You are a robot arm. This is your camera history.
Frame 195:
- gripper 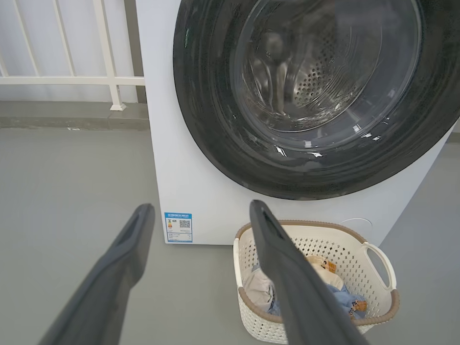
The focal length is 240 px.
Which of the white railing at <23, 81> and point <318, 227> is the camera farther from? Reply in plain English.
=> Between the white railing at <23, 81> and point <318, 227>, the object deeper in the scene is the white railing at <23, 81>.
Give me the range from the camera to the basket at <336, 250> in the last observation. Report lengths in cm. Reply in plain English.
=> The depth at the basket at <336, 250> in the last observation is 58.7cm.
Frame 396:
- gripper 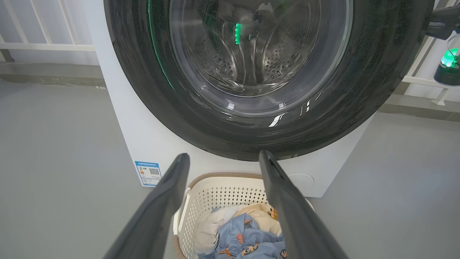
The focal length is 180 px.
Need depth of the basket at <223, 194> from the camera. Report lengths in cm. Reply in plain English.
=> The picture puts the basket at <223, 194> at a depth of 50.2cm.
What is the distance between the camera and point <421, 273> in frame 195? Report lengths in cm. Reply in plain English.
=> Point <421, 273> in frame 195 lies at roughly 64.2cm from the camera.
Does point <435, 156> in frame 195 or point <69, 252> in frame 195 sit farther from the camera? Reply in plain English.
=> Given point <435, 156> in frame 195 and point <69, 252> in frame 195, the farther one from the lens is point <69, 252> in frame 195.
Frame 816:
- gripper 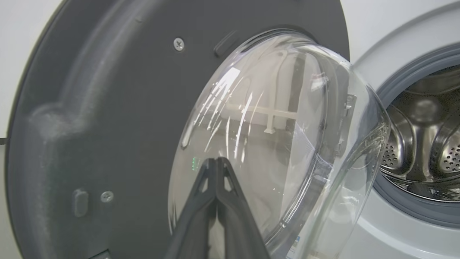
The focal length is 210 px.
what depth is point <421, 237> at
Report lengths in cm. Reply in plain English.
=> The distance from the camera to point <421, 237> is 42.6cm.
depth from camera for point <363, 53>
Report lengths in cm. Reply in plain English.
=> Measured from the camera, point <363, 53> is 36.8cm away.
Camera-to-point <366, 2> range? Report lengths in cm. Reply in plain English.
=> Point <366, 2> is at a depth of 34.9cm.
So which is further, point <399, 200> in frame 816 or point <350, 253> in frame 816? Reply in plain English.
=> From the camera's viewpoint, the farther of point <399, 200> in frame 816 and point <350, 253> in frame 816 is point <350, 253> in frame 816.
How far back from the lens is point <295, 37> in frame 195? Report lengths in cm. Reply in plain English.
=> The distance from the camera to point <295, 37> in frame 195 comes out to 40.8cm.
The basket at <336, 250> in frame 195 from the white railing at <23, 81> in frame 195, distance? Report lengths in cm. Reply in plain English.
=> Measured in 3D, the distance from the basket at <336, 250> in frame 195 to the white railing at <23, 81> in frame 195 is 151.9cm.
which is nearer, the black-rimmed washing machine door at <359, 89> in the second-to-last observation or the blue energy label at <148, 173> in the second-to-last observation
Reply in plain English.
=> Looking at the black-rimmed washing machine door at <359, 89> in the second-to-last observation and the blue energy label at <148, 173> in the second-to-last observation, the camera sits closer to the black-rimmed washing machine door.
